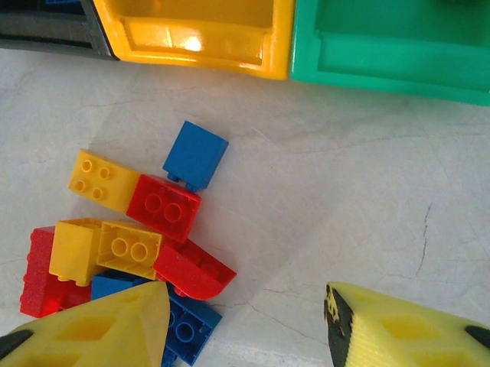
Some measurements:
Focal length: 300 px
Align with the red lego seen at (161, 204): left or right? Left
For a student exercise: find the displacement, in the gripper frame, from the fingertips to the blue lego seen at (197, 149). Round it. Left 3 cm; up 0 cm; forward 13 cm
how far forward must the claw go to be level with the yellow bin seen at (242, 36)
Round it. 12 cm
to point at the yellow bin how must the gripper move in left right and up down
Round it. Left 0 cm; up 7 cm
Estimate how much forward motion is left before the fingertips come level with the red lego seen at (161, 204). Round it. 11 cm
